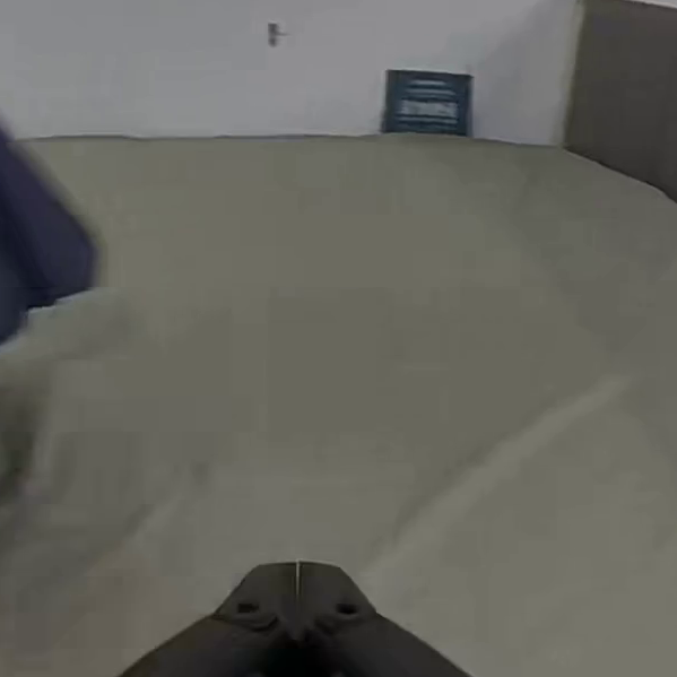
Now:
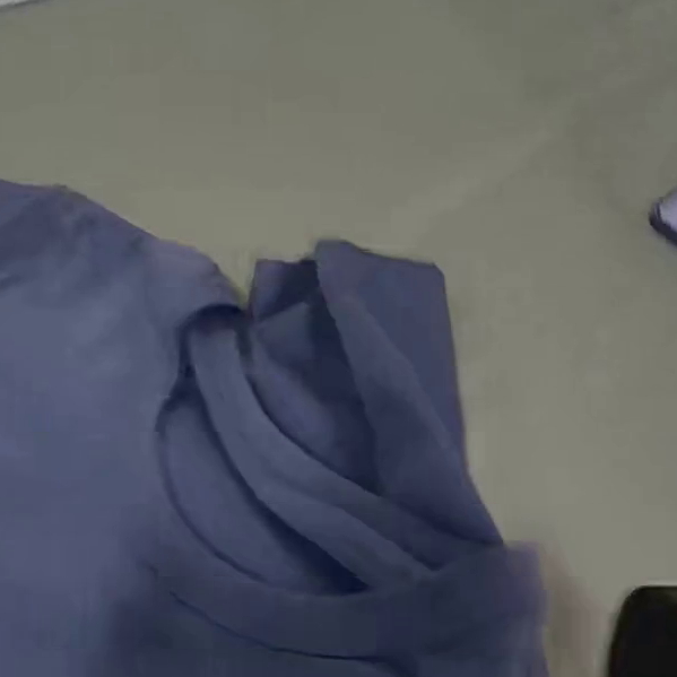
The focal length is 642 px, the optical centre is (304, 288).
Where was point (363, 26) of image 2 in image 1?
[442, 246]
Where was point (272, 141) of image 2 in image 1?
[388, 360]
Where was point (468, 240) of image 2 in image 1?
[559, 474]
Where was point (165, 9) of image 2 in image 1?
[247, 184]
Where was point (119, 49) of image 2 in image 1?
[213, 222]
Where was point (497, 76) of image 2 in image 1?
[565, 319]
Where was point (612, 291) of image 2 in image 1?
[665, 522]
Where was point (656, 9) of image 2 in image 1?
out of view
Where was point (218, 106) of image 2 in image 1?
[330, 313]
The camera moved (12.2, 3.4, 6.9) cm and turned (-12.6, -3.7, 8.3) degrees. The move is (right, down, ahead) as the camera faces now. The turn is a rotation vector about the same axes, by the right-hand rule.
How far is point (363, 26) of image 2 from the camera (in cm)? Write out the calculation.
Match in image 1: (442, 246)
Lens distortion: too large to triangulate
Estimated depth ≈ 59.8 cm
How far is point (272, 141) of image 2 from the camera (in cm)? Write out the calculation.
Match in image 1: (388, 360)
Lens distortion: small
Without the rotation = (388, 360) rotated by (12.6, 3.7, -8.3) degrees = (430, 203)
Parallax in x = 430 − 272 = 158 px
Pixels from centre = 430 − 304 = 126 px
Depth = (focal length × move right − pixels from centre × move ahead) ÷ parallax = (642 × 12.2 − 126 × 6.9) ÷ 158 = (7832.4 − 869.4) ÷ 158 = 6963 ÷ 158 = 44.1 cm
